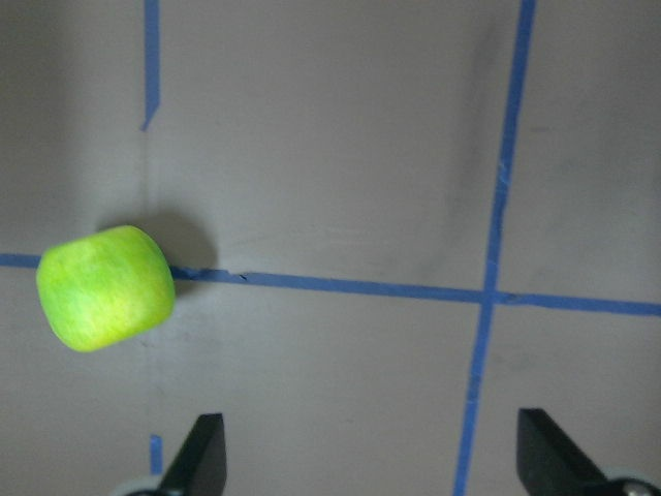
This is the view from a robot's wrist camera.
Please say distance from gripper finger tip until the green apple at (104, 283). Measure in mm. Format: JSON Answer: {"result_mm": 202}
